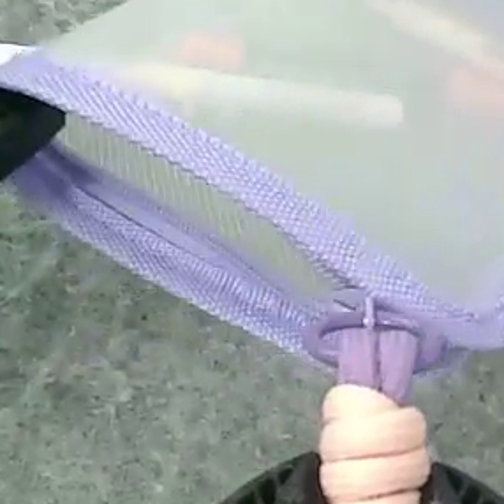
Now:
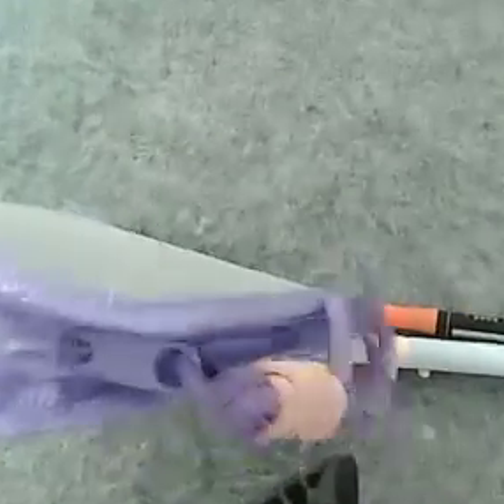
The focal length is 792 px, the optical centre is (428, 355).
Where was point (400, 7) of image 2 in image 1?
out of view
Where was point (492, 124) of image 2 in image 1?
out of view
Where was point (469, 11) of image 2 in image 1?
out of view
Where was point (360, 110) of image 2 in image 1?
out of view
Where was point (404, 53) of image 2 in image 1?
out of view
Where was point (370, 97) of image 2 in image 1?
out of view
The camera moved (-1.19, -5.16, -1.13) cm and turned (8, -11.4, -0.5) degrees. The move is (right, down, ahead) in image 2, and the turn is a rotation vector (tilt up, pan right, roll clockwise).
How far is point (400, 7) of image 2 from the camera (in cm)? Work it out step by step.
In image 1: out of view, so can't triangulate
Depth ≈ 37.6 cm
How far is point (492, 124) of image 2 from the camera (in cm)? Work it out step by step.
In image 1: out of view, so can't triangulate
Depth ≈ 34.9 cm
